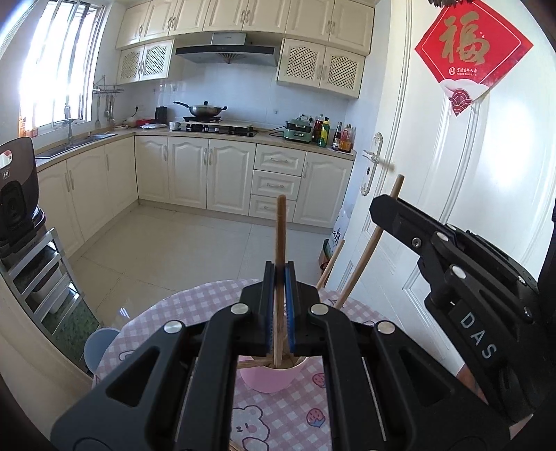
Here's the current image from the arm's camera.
Along the camera's viewing axis, the point at x=446, y=228 is 0.095 metres out.
Along the camera's viewing axis, the pink cup near x=271, y=380 is 0.188 metres out.
Along the camera's viewing axis, the pink checked tablecloth near x=195, y=305 is 0.336 metres out.
